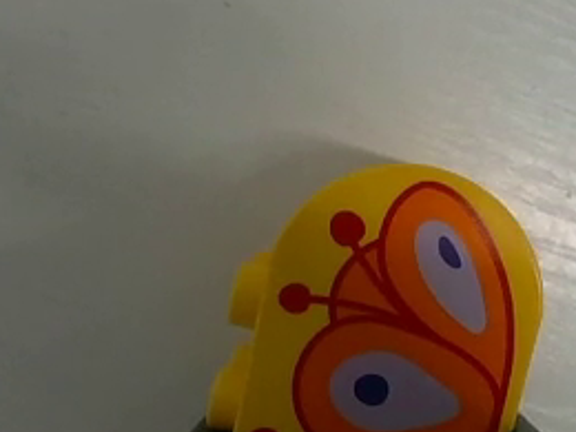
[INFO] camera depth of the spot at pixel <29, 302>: 15.1 centimetres.
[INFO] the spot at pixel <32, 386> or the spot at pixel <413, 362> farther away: The spot at pixel <32, 386>.
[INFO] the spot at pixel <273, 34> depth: 14.6 centimetres.
